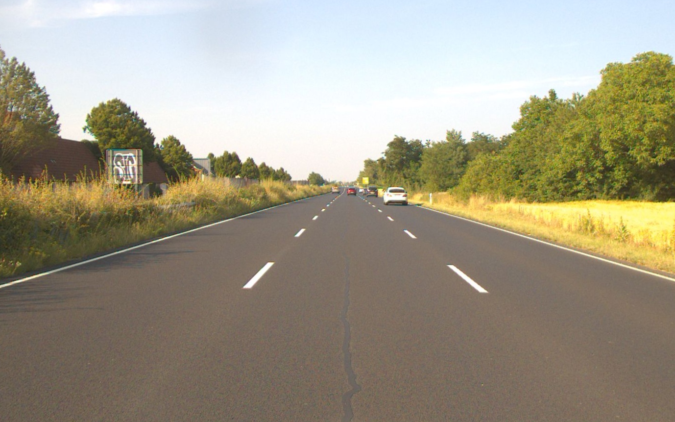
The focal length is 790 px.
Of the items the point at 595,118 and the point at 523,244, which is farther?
the point at 595,118

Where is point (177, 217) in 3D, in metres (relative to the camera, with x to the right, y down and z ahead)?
(-5.50, 0.22, 27.35)

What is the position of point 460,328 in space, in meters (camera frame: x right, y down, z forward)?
(1.32, 1.20, 8.45)

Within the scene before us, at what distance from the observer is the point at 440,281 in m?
12.5

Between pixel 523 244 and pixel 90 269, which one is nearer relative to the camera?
pixel 90 269

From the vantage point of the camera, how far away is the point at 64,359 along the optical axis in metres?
7.13

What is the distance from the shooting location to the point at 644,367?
6.74m

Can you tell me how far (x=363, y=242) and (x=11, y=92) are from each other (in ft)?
140

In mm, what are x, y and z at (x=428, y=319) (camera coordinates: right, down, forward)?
(1049, 1188, 9134)

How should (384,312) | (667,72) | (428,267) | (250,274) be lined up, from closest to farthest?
(384,312) → (250,274) → (428,267) → (667,72)

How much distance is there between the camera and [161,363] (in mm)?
6818

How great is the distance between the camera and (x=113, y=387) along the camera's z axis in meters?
6.02

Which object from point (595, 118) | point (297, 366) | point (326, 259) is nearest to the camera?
point (297, 366)

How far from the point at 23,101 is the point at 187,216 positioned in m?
31.9

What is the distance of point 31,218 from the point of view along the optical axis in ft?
52.1

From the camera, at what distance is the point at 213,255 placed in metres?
17.1

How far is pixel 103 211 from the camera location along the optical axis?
836 inches

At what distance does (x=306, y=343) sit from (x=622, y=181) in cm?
5531

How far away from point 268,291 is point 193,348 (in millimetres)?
3792

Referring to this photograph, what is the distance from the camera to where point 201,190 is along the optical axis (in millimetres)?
34803

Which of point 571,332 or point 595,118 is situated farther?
point 595,118

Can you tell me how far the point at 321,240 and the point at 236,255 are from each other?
15.3ft

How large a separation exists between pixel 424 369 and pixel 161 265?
361 inches
